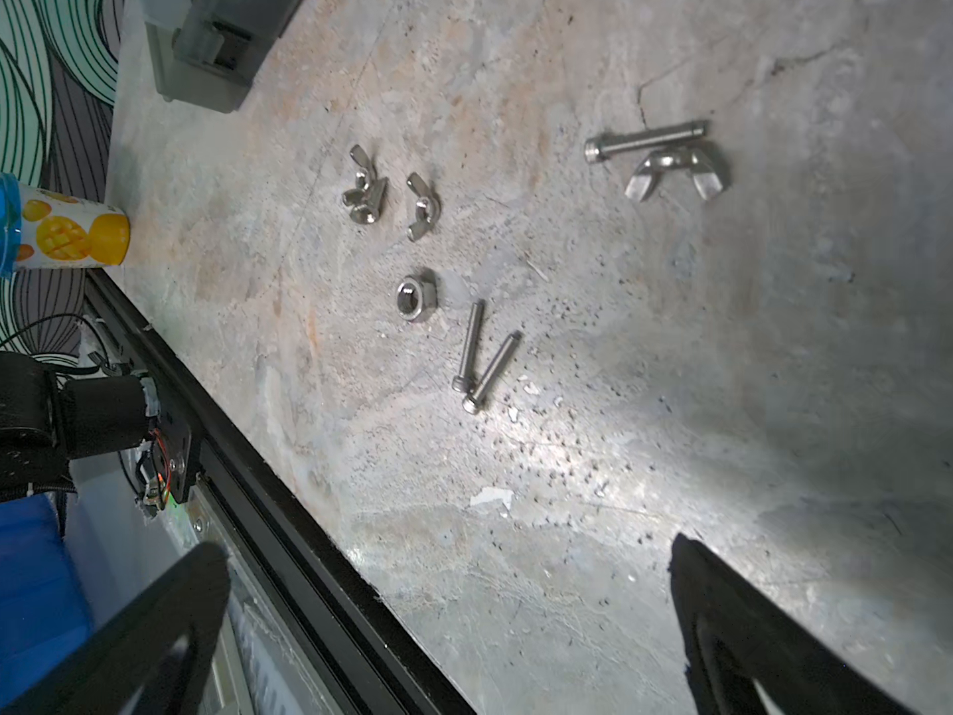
[INFO] the long screw @ <476, 397> ahead of fingertips along the gripper's pointing direction (m): 0.09
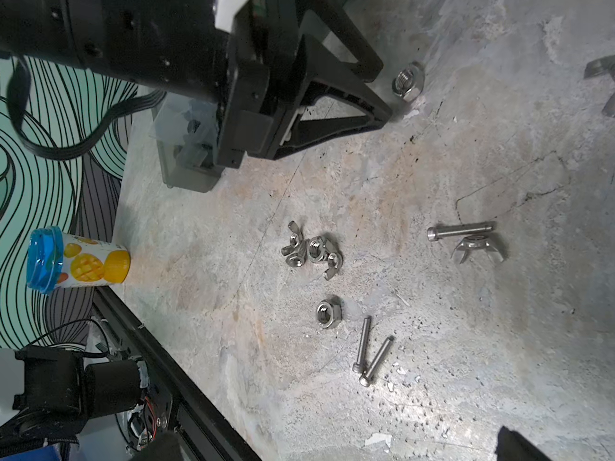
[INFO] the longer screw @ <386, 343> ahead of fingertips along the gripper's pointing direction (m): 0.10
